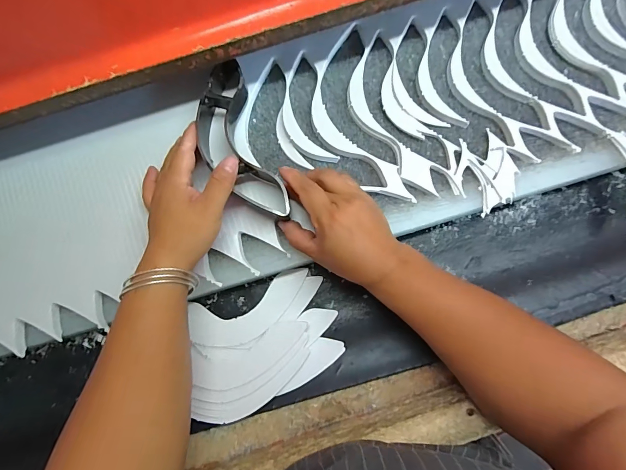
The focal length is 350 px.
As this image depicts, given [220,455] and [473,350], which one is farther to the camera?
[220,455]

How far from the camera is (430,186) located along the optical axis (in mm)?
383

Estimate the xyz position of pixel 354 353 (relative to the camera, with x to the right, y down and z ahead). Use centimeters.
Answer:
(4.5, 12.7, 38.3)

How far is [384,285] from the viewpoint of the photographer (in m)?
0.327

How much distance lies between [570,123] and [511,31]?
0.129 meters

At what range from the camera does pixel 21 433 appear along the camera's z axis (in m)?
0.387

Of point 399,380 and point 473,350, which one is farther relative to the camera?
point 399,380

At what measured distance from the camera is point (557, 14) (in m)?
0.406

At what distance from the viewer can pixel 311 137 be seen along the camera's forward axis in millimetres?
412

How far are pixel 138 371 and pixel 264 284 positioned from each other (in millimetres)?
167

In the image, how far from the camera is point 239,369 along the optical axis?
1.241 feet

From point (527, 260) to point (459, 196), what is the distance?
113mm

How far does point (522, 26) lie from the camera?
1.340 ft

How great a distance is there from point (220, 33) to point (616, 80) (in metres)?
0.425

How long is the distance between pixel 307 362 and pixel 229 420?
0.314 ft

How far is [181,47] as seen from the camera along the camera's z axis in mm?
336

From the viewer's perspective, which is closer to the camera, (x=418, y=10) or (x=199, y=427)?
(x=199, y=427)

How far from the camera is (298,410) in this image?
0.376 meters

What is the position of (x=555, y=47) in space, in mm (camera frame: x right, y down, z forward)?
(276, -214, 406)

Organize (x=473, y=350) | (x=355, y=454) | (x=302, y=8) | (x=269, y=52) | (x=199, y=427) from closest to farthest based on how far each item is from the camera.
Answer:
(x=355, y=454)
(x=473, y=350)
(x=302, y=8)
(x=199, y=427)
(x=269, y=52)

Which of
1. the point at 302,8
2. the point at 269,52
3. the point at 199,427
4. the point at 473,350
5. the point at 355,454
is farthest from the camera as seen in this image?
the point at 269,52

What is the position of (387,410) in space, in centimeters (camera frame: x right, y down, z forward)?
(7.6, 18.1, 36.8)

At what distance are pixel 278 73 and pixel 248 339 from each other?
1.027 feet
